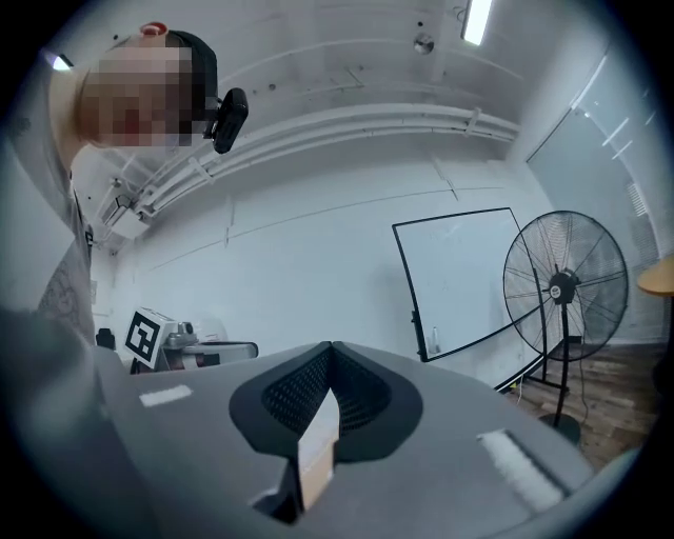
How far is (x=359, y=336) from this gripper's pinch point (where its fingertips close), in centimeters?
116.1

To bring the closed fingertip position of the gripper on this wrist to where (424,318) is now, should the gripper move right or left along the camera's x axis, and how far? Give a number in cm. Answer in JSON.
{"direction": "right", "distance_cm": 53.0}

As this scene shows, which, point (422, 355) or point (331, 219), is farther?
point (331, 219)

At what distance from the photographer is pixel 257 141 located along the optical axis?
3.708 ft

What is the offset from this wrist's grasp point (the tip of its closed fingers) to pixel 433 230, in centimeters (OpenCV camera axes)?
(66.4, -30.3, 86.2)

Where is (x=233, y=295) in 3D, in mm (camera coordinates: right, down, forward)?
(-994, 275, 1373)

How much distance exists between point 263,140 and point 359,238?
1256mm

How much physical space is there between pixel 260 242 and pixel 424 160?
2.01m

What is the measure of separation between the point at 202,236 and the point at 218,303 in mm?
930

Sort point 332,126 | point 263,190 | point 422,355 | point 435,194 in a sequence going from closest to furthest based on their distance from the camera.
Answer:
point 422,355 → point 332,126 → point 435,194 → point 263,190

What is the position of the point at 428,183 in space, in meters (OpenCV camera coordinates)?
(0.946, -0.859, 1.401)

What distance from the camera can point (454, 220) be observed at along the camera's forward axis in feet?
3.16

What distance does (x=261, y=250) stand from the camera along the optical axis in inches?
56.99

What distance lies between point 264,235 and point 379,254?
1102mm

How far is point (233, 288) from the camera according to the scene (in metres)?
1.39

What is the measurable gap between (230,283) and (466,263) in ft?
6.53

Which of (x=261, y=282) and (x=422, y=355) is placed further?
(x=261, y=282)

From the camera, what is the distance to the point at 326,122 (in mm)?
1099

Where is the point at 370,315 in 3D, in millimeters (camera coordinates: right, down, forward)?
(260, 371, 1178)

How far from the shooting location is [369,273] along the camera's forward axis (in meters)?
1.26

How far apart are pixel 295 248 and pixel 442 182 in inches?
65.37

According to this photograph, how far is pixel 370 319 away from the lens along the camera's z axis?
117.0 centimetres

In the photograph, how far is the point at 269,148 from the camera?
1217mm

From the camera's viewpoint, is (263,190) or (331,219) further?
(263,190)

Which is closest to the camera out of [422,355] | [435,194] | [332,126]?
[422,355]

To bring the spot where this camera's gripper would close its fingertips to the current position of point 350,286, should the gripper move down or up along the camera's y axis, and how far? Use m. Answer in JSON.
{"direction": "down", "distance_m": 0.106}

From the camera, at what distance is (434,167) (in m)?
1.44
